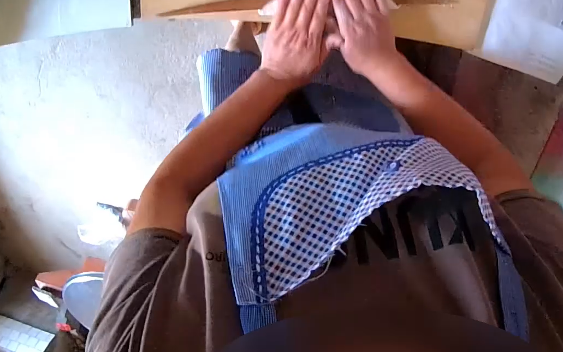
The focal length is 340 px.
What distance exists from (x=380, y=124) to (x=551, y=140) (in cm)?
47.5

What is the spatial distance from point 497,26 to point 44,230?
2696 mm

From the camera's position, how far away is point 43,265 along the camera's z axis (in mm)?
2290

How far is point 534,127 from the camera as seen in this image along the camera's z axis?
2.175 feet

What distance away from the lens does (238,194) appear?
25.5 cm

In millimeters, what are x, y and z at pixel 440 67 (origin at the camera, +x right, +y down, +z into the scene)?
(621, -419, 1165)

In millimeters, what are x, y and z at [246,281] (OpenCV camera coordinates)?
(-23, 66, 203)

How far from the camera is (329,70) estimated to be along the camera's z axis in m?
0.610

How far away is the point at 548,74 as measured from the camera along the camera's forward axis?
528 mm

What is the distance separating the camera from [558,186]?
588 millimetres

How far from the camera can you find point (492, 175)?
321mm

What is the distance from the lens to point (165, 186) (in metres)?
0.347

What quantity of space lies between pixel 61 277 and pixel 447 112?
1.974 metres

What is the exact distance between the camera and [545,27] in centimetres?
46.8

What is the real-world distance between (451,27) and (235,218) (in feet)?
1.545

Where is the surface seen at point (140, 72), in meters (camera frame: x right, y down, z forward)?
(-0.606, -0.422, 1.293)
